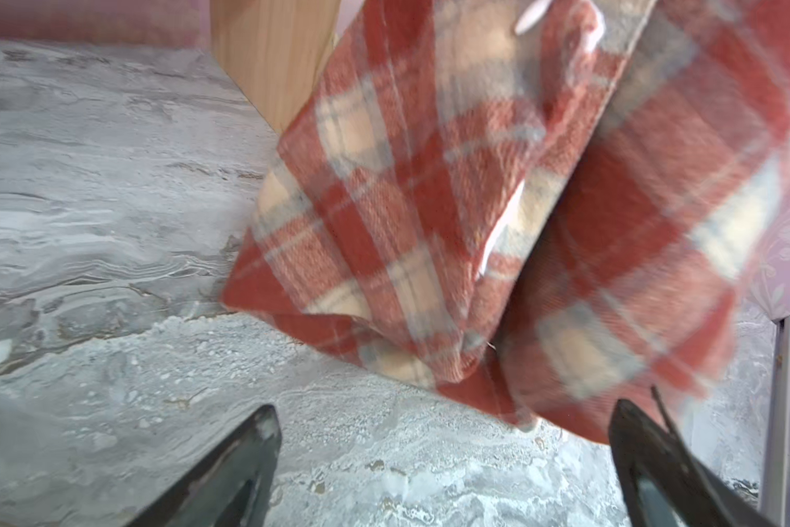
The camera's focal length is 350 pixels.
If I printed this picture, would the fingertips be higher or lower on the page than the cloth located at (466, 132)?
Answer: Lower
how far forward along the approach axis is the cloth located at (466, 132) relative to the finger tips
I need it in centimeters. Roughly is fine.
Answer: About 7 cm
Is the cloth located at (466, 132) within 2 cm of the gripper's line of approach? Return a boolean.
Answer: False
